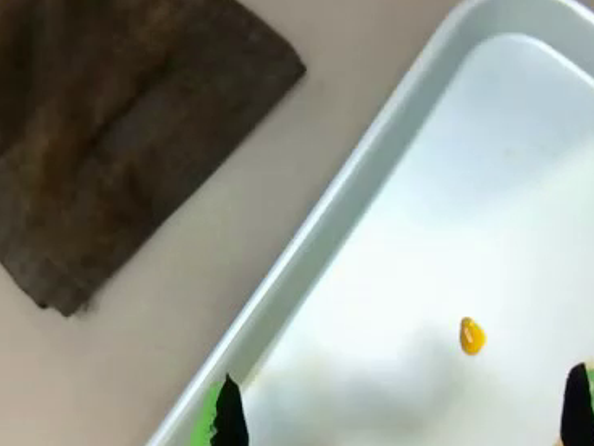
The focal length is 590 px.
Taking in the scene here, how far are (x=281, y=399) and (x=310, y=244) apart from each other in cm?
6.7

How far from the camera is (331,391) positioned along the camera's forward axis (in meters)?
0.24

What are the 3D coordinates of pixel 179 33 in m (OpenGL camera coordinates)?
(-0.053, 0.087, -0.256)

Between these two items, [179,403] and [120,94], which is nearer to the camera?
[179,403]

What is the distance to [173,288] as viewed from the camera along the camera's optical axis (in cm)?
24.6

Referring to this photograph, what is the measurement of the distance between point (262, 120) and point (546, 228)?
136mm

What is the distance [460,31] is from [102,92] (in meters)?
0.16

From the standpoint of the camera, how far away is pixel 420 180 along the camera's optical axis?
25.2 cm

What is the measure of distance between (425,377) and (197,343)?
9.7 centimetres

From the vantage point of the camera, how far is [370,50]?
0.26m

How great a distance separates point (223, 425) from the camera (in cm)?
12.3

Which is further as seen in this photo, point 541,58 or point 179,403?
point 541,58

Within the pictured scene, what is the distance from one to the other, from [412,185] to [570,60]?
10.4 centimetres

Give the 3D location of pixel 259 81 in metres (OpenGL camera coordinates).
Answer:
(-0.017, 0.062, -0.253)

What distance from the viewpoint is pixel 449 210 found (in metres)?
0.25

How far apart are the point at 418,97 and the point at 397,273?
2.95 inches

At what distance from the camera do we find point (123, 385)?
9.42 inches

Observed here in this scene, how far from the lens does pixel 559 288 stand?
0.25m

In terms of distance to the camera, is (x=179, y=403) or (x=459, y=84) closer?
(x=179, y=403)

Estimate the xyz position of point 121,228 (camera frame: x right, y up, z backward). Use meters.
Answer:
(-0.074, -0.002, -0.242)

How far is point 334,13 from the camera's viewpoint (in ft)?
0.87
